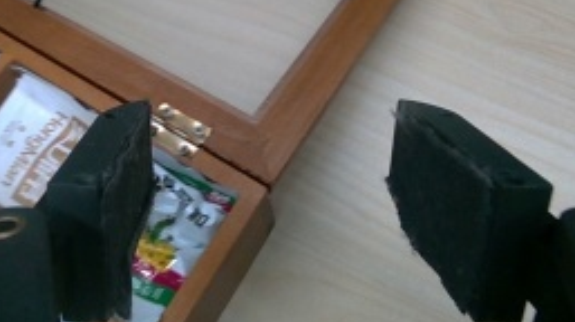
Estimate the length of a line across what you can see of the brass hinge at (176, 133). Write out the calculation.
Actual size ≈ 1.5 cm
Edge pixels: (168, 149), (186, 115)
Size in pixels = √((186 − 168)² + (149 − 115)²) = 38 px
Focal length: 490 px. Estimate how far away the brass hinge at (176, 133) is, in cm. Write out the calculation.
Depth = focal length × actual size ÷ size in pixels = 490 × 1.5 ÷ 38 = 19.3 cm
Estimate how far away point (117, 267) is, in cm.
7.6
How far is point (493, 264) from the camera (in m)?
0.070
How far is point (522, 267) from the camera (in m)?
0.070
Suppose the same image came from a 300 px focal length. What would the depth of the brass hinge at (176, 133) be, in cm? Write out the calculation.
Depth = focal length × actual size ÷ size in pixels = 300 × 1.5 ÷ 38 = 11.8 cm
